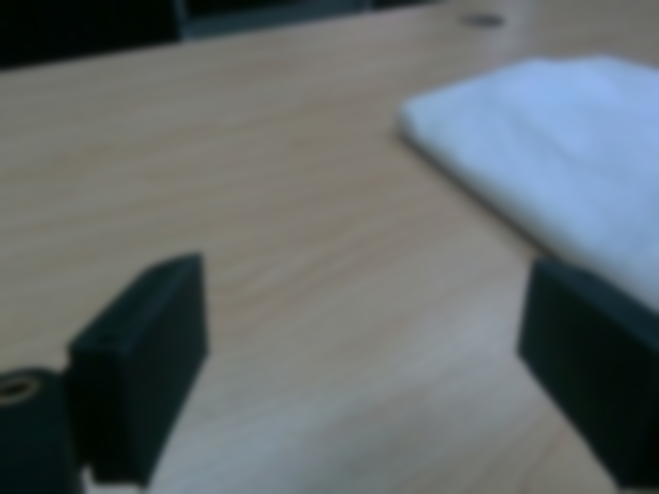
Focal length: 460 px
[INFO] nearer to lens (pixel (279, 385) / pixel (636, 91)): pixel (279, 385)
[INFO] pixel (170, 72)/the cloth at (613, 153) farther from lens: pixel (170, 72)
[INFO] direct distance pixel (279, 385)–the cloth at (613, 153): 19.0 cm
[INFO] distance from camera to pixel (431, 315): 18.4 cm
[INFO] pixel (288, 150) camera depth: 28.6 cm
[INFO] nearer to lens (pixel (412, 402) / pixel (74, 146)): pixel (412, 402)
